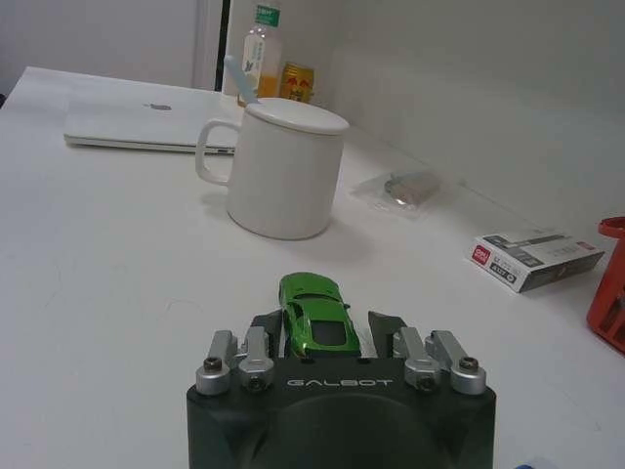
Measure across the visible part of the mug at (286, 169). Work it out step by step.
Actual size ≈ 11.8 cm
Opposite edges: (197, 152), (337, 180)
Apparent size = √((337 − 197)² + (180 − 152)²) = 143 px
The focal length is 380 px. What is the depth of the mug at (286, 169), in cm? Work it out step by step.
Depth = focal length × actual size ÷ apparent size = 380 × 11.8 ÷ 143 = 31.4 cm
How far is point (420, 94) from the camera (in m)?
0.635
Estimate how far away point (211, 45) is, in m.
1.979
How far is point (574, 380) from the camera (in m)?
0.236
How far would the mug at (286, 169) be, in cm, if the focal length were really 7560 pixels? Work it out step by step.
Depth = focal length × actual size ÷ apparent size = 7560 × 11.8 ÷ 143 = 623.8 cm
